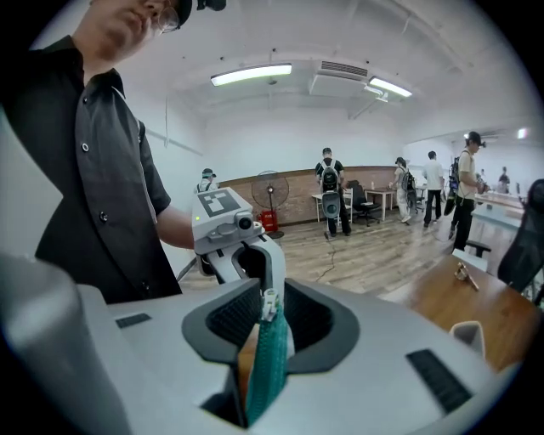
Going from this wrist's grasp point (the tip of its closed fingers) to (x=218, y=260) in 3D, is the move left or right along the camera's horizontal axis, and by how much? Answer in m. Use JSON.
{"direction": "left", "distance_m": 0.061}

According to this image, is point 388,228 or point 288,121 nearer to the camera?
point 388,228

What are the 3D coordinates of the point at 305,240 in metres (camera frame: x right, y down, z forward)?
(0.665, 0.501, 2.442)

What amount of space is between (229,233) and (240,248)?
0.088 ft

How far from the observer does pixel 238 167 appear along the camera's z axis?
117.60 inches

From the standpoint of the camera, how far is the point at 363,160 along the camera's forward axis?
287.6 cm

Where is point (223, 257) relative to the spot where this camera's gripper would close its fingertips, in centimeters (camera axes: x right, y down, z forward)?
(-5.6, 0.2, 4.8)

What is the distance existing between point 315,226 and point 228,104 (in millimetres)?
3595

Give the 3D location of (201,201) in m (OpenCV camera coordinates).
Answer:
(-0.111, -0.020, 0.188)

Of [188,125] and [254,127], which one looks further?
[254,127]

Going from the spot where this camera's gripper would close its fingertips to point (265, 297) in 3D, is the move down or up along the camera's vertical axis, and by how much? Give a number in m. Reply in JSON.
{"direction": "down", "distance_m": 0.026}

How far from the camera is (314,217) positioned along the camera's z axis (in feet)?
11.050

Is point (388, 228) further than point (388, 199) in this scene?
No

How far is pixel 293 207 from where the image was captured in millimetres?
3322

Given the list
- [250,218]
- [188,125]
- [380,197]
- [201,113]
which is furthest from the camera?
[380,197]

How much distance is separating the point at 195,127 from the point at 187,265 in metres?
2.820

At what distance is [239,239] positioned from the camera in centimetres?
18.4

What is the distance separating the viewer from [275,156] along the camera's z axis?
9.697 feet

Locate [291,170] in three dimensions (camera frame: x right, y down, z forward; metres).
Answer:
(0.501, -1.095, 3.047)

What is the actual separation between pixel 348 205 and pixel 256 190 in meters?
2.276

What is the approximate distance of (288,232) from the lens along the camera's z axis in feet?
9.792

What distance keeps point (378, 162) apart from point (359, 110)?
5.105 ft

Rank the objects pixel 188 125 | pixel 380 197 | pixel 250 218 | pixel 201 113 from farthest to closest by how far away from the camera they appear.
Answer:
pixel 380 197, pixel 201 113, pixel 188 125, pixel 250 218

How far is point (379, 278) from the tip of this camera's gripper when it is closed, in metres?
1.700

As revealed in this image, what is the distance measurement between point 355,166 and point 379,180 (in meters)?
0.906

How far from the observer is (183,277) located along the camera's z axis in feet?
5.386

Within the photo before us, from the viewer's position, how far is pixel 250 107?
8.382ft
